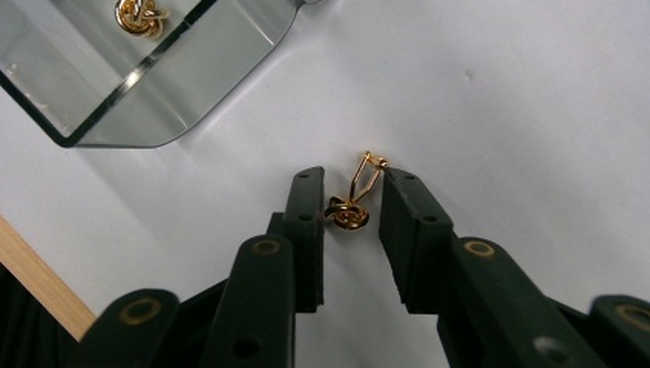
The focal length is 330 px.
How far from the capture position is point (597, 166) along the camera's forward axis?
0.352ft

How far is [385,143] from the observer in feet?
0.354

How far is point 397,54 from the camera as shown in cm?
10.6

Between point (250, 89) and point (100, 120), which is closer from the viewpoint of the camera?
point (100, 120)

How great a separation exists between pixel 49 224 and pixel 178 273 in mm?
47

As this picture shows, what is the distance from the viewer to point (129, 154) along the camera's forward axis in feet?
0.360

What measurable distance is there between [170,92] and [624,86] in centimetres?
14.5

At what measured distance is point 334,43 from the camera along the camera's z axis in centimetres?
10.6

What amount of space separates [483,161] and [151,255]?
11.5 centimetres

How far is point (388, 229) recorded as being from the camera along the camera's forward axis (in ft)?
0.290

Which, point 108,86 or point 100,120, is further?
point 108,86

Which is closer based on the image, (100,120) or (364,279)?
(100,120)

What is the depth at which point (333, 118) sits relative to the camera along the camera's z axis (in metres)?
0.108

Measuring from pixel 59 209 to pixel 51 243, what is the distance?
1.2cm

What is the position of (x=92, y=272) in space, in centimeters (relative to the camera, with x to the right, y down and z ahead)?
(-7.9, 3.0, 11.3)

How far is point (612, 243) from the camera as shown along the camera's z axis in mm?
109

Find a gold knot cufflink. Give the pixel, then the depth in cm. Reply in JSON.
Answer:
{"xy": [348, 213], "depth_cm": 9.0}

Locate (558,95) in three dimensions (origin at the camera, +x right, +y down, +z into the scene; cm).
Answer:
(7.5, -2.8, 10.6)
